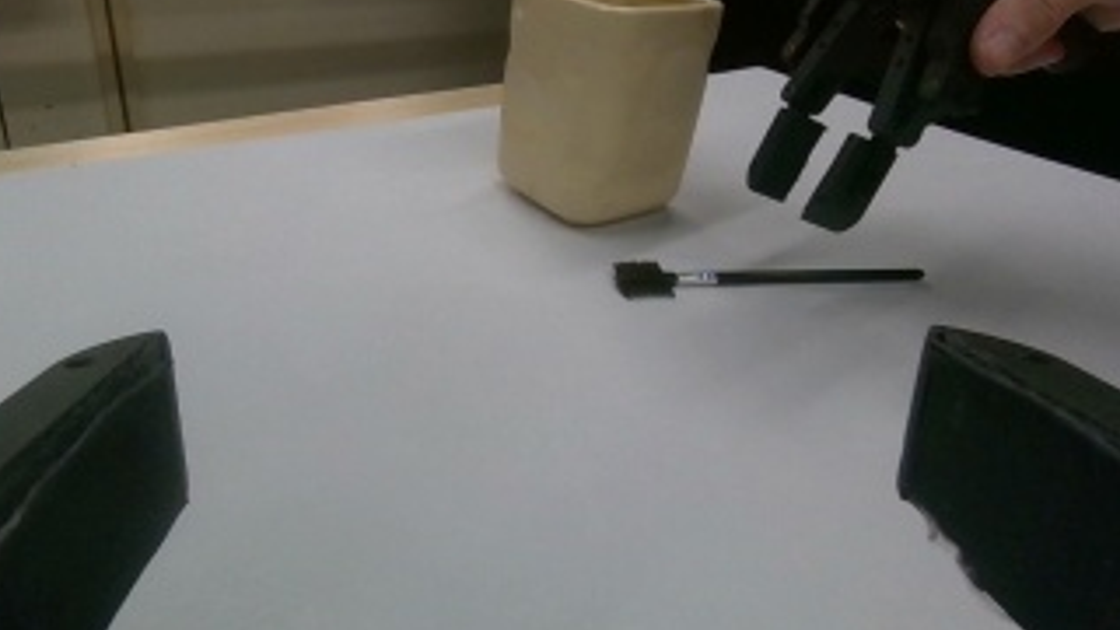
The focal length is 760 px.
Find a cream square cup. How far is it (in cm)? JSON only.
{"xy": [610, 33], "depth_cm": 33.7}
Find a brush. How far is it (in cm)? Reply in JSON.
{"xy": [642, 281], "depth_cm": 34.5}
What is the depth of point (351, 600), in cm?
19.9
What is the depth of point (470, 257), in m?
0.360
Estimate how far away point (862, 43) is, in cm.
32.5
